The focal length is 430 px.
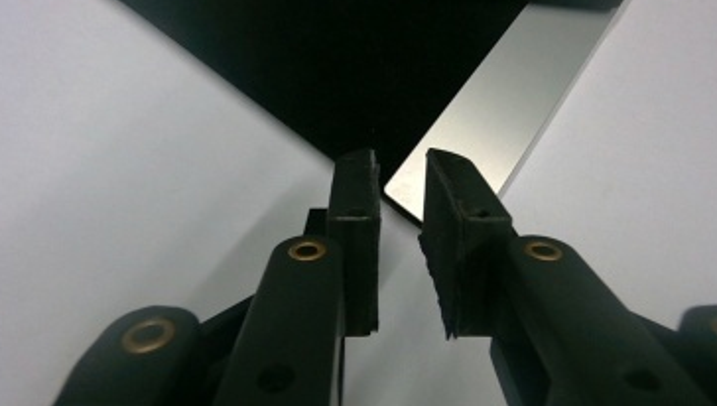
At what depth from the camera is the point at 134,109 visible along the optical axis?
0.422ft

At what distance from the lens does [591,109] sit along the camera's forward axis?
0.505 ft

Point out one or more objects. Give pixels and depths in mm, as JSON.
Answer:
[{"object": "plate", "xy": [349, 58], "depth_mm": 143}]

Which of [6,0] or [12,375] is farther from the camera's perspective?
[6,0]

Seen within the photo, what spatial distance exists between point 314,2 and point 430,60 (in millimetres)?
45

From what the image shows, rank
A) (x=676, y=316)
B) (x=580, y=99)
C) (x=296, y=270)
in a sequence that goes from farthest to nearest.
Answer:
(x=580, y=99)
(x=676, y=316)
(x=296, y=270)

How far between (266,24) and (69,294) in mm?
98

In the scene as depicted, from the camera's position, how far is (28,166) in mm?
119

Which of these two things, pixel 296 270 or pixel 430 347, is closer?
pixel 296 270

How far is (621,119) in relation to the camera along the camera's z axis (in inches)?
6.08

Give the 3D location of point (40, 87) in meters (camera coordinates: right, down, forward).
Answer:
(-0.092, -0.034, 0.127)

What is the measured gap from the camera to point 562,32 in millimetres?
162

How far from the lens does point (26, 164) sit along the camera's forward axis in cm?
11.9

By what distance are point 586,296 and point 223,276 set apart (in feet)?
0.294

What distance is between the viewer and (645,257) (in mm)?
138

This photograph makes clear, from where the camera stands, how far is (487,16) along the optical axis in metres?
0.157

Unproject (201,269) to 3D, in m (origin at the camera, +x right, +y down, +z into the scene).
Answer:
(-0.042, 0.018, 0.117)

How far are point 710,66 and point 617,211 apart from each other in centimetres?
8.6
